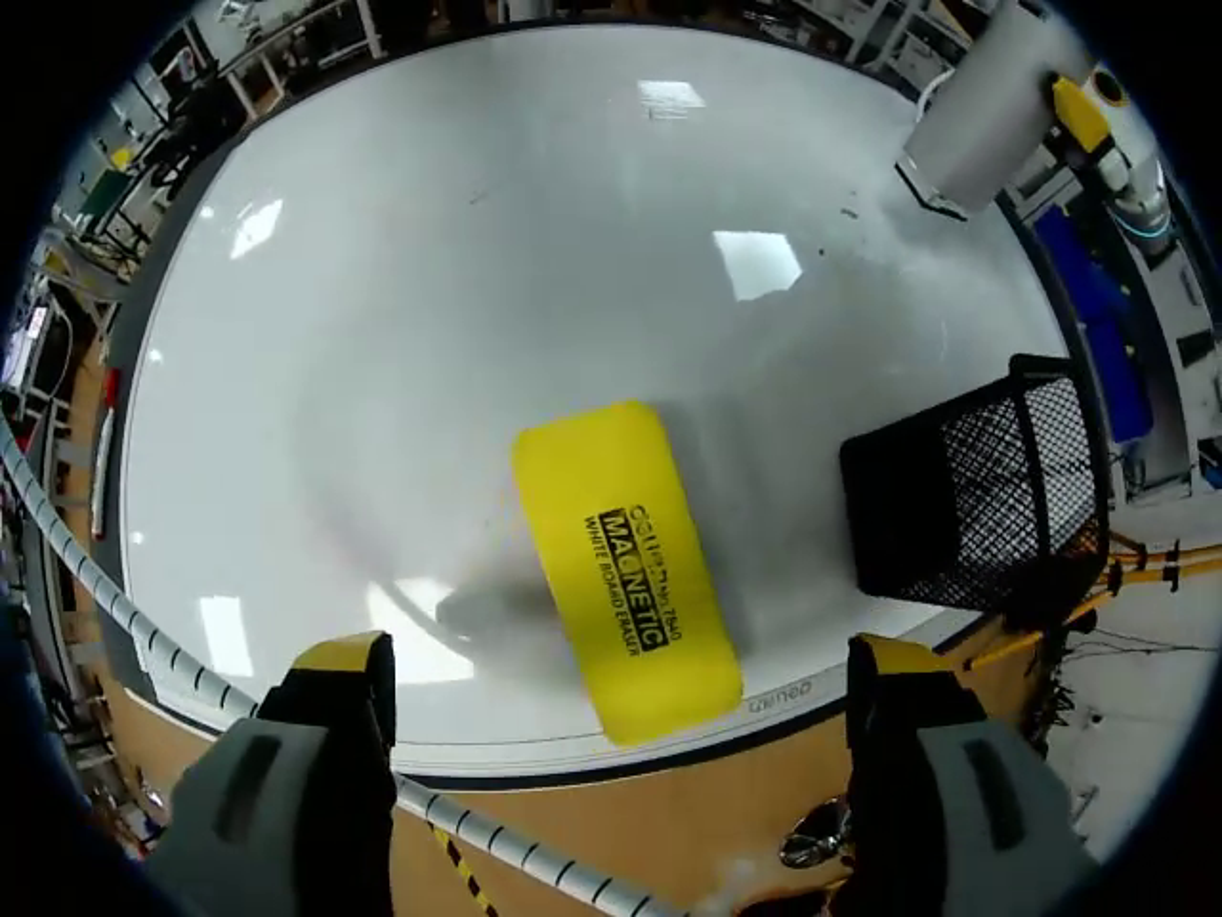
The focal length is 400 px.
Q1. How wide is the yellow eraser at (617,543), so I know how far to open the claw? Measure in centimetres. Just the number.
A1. 4.7

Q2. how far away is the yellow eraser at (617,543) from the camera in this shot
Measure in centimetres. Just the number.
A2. 12.1

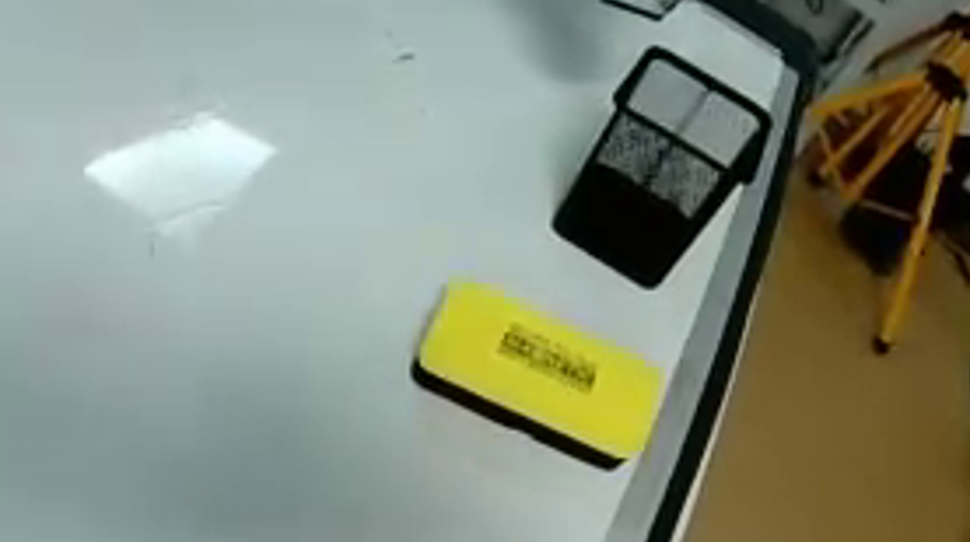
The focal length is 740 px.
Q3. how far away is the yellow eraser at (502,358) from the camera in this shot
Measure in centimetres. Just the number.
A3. 32.8

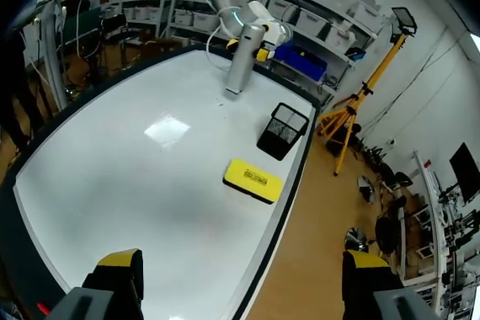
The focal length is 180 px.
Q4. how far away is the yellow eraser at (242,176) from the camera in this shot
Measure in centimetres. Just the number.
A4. 32.8

